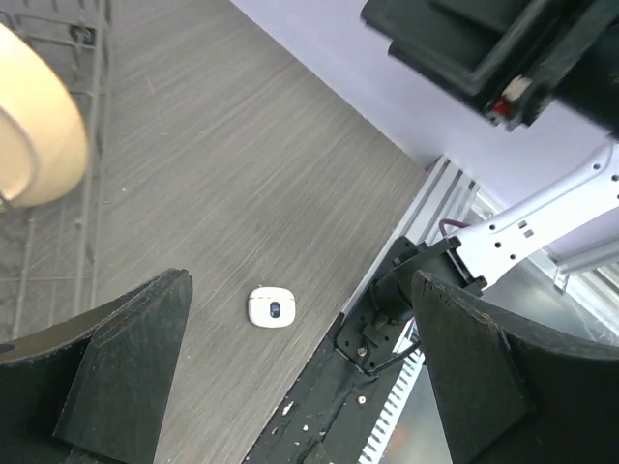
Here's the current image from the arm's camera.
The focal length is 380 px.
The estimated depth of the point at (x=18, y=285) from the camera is 35.6 cm.
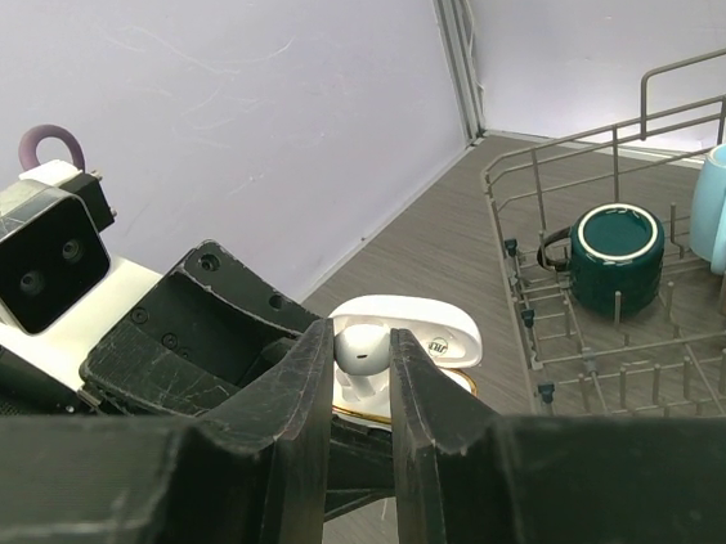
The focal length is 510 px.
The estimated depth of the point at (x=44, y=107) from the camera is 53.1 cm.
